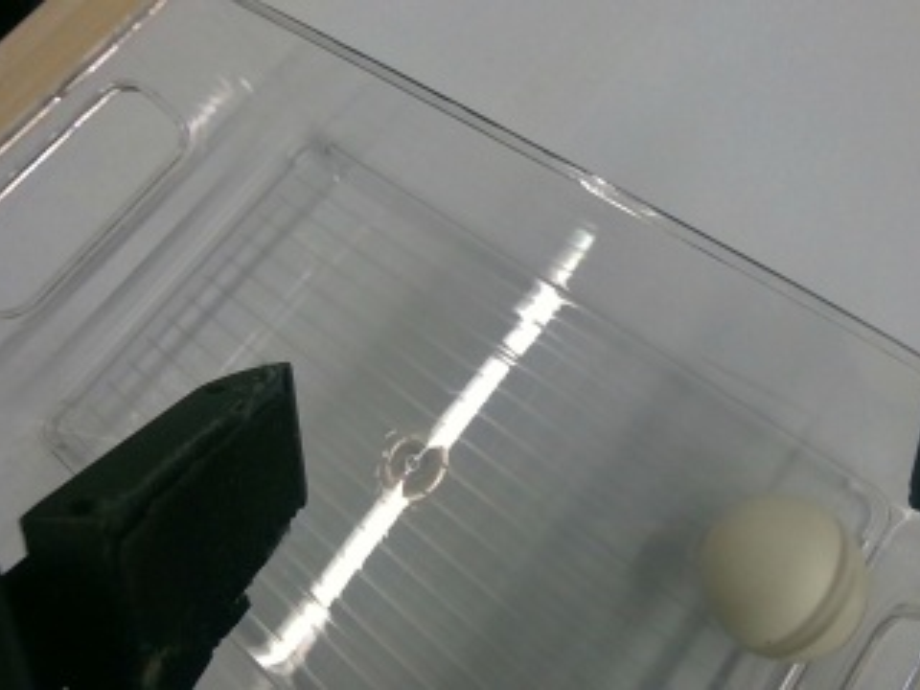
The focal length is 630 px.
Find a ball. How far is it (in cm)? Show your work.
Pixel: (783, 573)
Opposite edges: (705, 579), (866, 579)
Size in pixels = 866 - 705 = 161 px
Real size: about 4.0 cm
Distance = focal length * real size / size in pixels = 630 * 4.0 / 161 = 15.7 cm
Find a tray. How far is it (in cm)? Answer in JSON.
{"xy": [547, 332], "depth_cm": 22.0}
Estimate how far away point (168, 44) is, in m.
0.292
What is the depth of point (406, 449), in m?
0.213
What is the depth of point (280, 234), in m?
0.249
